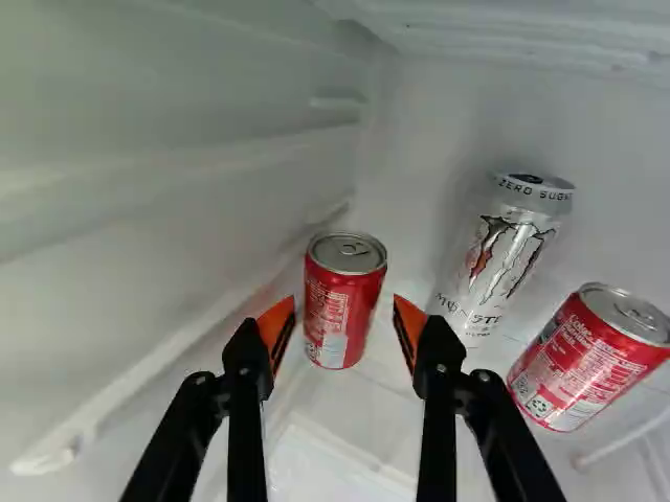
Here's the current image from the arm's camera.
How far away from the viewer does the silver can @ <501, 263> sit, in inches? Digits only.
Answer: 7.1
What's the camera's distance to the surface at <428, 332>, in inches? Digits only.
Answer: 5.4
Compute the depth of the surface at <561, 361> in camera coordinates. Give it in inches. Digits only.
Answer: 6.4
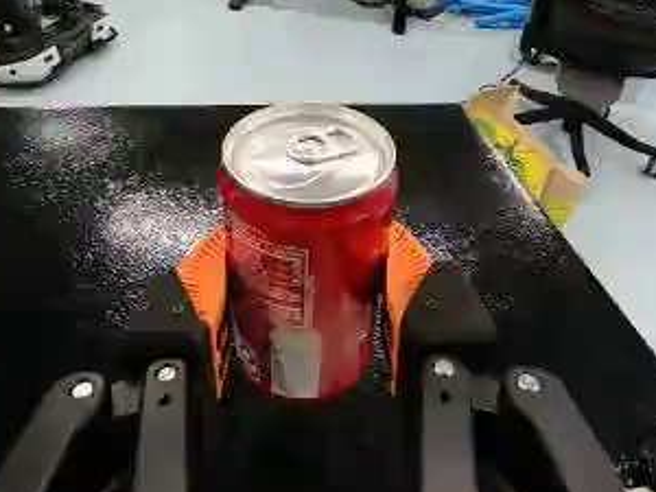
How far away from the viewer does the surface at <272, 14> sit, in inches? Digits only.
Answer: 100.0
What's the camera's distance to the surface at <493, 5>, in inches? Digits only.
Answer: 103.9
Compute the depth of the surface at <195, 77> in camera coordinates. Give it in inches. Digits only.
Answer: 79.1
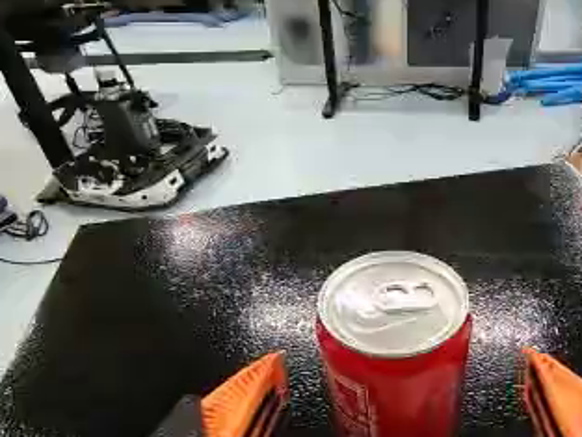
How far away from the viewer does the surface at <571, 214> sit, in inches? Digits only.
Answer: 13.5
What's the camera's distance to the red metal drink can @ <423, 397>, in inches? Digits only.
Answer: 5.6
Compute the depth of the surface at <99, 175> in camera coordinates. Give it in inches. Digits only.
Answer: 84.3
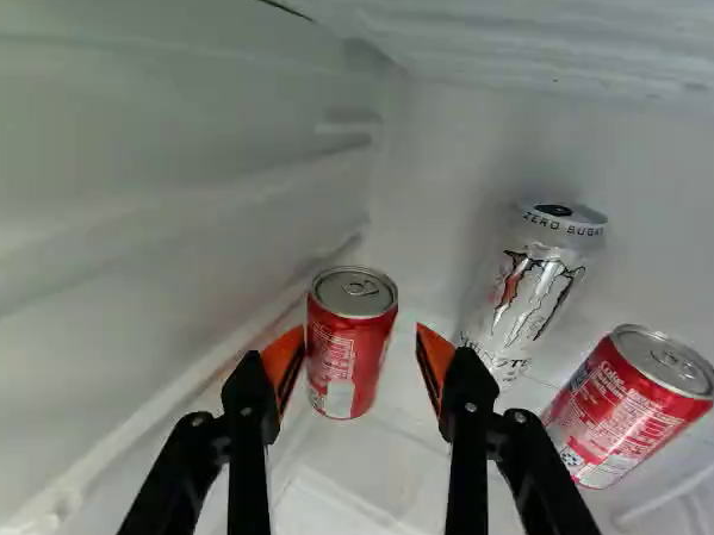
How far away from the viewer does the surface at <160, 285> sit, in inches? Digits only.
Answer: 4.3
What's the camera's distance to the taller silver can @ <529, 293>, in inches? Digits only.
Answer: 7.1
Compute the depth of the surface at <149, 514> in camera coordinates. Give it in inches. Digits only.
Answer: 3.2
